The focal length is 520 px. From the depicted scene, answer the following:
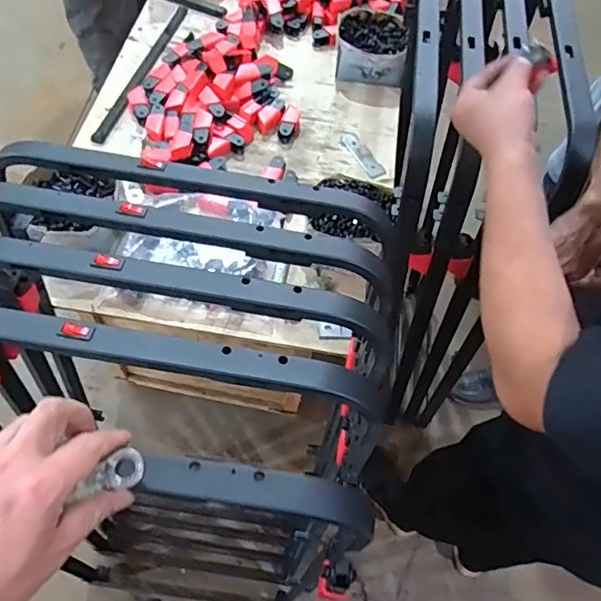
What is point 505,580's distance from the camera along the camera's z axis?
1.34 meters

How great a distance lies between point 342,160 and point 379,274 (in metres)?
0.52

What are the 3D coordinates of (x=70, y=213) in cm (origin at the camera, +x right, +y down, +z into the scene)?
(-23.8, -9.0, 54.2)

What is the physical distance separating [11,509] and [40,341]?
0.580 feet

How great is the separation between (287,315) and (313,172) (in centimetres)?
55.0

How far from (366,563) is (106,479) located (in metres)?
1.17

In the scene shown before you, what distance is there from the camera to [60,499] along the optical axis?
1.115 ft

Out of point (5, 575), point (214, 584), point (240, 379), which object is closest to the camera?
point (5, 575)

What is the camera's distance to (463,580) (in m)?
1.34

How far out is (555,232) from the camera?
0.70 metres

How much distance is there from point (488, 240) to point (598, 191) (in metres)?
0.27

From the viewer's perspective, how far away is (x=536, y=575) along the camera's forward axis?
1.34 meters

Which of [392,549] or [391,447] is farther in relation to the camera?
[391,447]

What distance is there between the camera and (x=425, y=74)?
2.266ft

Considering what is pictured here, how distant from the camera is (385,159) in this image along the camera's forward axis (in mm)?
1030

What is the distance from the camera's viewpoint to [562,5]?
0.78m

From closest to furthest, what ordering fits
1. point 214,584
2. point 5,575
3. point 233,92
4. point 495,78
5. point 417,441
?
point 5,575 < point 495,78 < point 233,92 < point 214,584 < point 417,441

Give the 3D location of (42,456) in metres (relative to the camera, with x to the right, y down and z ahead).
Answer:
(-0.175, 0.106, 0.355)

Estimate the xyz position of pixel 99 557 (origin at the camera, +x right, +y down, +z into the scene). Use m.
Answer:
(-0.491, 0.627, 1.279)

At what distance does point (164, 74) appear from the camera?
42.22 inches

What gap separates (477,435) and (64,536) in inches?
25.76

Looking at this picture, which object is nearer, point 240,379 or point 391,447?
point 240,379

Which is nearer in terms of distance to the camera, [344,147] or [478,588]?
[344,147]
